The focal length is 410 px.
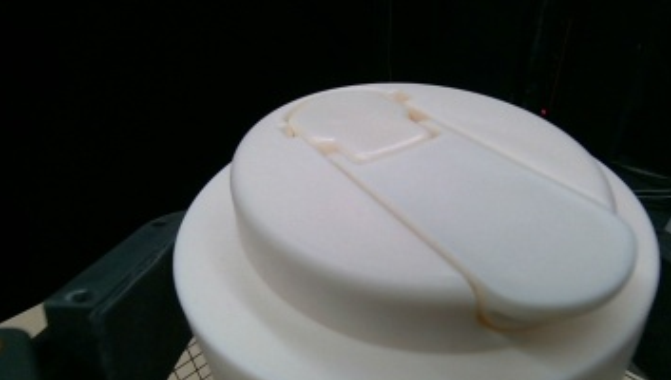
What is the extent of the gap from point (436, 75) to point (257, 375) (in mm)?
1587

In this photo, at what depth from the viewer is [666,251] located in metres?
0.07

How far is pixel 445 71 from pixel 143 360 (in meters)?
1.57

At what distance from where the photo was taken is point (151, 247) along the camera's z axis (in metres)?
0.07

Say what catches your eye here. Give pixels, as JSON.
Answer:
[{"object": "lid", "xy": [428, 253]}]

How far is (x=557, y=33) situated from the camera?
1652mm

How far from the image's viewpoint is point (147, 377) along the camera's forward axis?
0.07 meters

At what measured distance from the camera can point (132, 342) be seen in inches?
2.64

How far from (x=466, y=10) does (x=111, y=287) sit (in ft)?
5.00

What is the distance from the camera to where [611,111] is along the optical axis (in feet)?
4.36

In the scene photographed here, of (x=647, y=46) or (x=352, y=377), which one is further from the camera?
(x=647, y=46)

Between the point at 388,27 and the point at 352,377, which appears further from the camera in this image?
the point at 388,27

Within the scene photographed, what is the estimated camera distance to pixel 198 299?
0.207 feet

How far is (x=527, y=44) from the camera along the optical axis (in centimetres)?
143.9

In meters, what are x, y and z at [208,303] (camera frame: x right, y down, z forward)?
(-0.019, 0.017, 0.062)

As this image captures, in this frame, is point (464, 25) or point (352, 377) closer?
point (352, 377)

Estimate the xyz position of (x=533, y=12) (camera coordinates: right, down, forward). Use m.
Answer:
(0.675, -0.607, 1.380)
